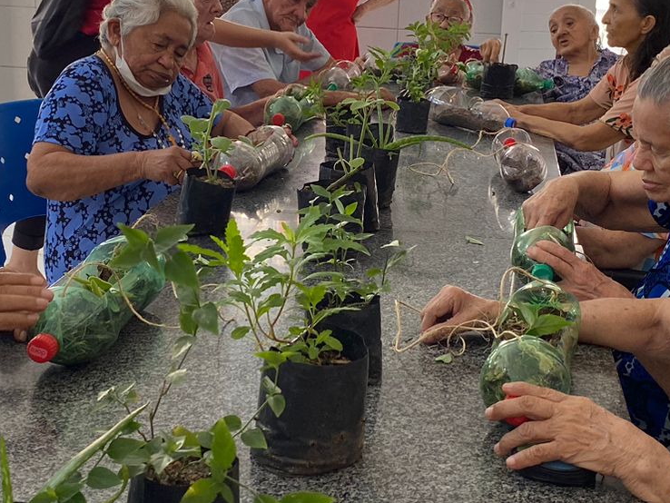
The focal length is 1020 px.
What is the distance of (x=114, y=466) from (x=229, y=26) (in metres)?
2.70

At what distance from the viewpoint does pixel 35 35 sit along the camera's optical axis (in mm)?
3402

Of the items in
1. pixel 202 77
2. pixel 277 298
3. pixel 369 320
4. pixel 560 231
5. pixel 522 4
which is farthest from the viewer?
pixel 522 4

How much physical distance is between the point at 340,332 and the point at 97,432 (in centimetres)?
31

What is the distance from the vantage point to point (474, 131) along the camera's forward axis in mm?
3357

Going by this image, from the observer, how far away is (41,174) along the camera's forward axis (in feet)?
7.44

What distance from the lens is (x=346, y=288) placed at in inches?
47.4

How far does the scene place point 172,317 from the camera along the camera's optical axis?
158cm

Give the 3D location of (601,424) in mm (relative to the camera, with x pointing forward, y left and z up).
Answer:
(1145, -301, -195)

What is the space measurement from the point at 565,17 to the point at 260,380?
128 inches

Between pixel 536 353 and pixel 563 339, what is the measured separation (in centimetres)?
15

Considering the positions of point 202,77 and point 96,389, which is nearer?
point 96,389

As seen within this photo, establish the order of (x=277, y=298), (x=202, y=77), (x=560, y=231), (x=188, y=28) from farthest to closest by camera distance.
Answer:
(x=202, y=77), (x=188, y=28), (x=560, y=231), (x=277, y=298)

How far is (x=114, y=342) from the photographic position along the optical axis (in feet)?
4.73

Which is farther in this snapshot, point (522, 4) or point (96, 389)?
point (522, 4)

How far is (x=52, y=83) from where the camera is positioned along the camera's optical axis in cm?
341

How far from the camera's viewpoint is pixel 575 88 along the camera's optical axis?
13.5 ft

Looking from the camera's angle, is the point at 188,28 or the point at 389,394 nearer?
the point at 389,394

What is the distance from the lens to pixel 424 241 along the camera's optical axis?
2.05 metres

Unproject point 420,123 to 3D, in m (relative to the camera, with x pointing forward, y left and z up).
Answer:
(3.18, -0.27, 0.40)

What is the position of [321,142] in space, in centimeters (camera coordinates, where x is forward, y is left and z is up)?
(305, 4, 33)

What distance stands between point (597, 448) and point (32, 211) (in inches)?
78.4

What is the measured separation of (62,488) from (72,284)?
0.70m
